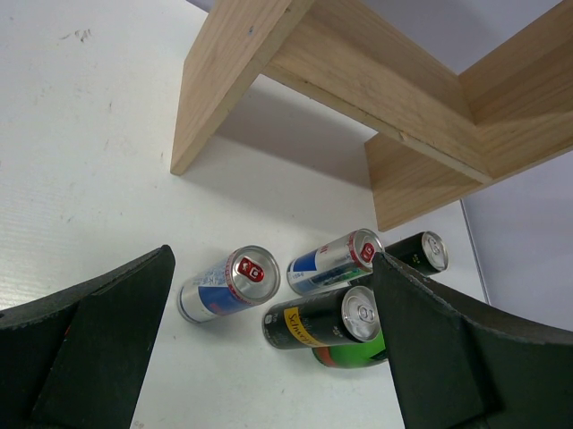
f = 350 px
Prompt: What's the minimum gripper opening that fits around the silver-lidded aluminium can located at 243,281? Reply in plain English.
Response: Side to side, the width of the silver-lidded aluminium can located at 243,281 is about 0.047 m.

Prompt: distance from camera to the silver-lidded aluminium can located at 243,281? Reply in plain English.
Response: The silver-lidded aluminium can located at 243,281 lies at roughly 0.302 m from the camera.

